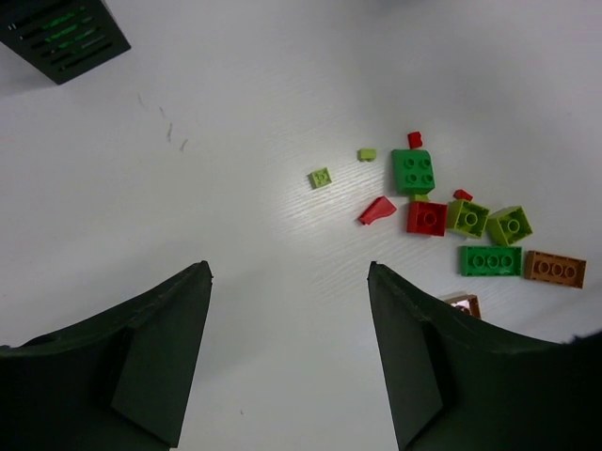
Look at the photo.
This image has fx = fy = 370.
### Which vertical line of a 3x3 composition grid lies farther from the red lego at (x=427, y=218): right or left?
Left

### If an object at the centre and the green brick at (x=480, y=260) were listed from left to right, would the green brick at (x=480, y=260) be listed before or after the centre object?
After

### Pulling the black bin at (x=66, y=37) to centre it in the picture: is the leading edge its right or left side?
Right

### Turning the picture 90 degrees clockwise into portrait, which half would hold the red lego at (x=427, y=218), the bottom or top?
Bottom

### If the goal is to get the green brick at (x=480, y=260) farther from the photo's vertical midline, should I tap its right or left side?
Left

